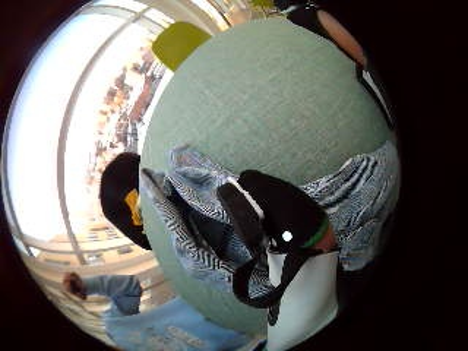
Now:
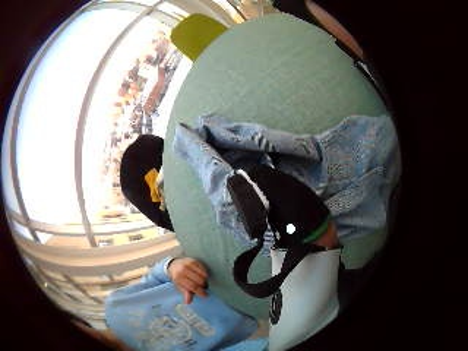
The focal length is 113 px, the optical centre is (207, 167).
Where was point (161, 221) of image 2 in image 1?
[144, 244]
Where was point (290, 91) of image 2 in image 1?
[279, 120]
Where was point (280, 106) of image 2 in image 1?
[264, 141]
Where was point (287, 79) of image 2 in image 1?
[276, 104]
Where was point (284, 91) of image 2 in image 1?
[271, 120]
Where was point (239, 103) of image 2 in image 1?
[216, 133]
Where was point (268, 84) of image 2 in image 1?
[251, 109]
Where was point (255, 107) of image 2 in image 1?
[234, 140]
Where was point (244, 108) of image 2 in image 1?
[222, 141]
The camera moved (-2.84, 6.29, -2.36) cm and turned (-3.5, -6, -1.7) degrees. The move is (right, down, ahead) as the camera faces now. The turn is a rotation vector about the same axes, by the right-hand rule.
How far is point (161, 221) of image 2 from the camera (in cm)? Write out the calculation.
In image 1: (144, 244)
Lens distortion: too large to triangulate
Depth by eye ≈ 63.2 cm
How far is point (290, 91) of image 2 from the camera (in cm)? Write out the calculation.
In image 1: (279, 120)
Lens distortion: too large to triangulate
Depth by eye ≈ 14.3 cm
